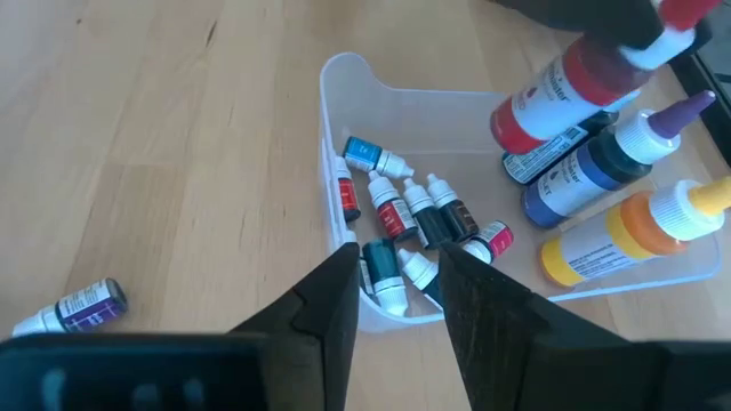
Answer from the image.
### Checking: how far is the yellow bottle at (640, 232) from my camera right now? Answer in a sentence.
The estimated depth of the yellow bottle at (640, 232) from the camera is 0.188 m.

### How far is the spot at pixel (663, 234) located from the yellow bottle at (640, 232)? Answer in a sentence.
The spot at pixel (663, 234) and the yellow bottle at (640, 232) are 0.009 m apart.

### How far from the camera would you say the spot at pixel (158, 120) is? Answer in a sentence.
The spot at pixel (158, 120) appears at a camera distance of 0.241 m.

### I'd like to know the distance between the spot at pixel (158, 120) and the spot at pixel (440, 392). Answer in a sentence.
The straight-line distance between the spot at pixel (158, 120) and the spot at pixel (440, 392) is 0.241 m.

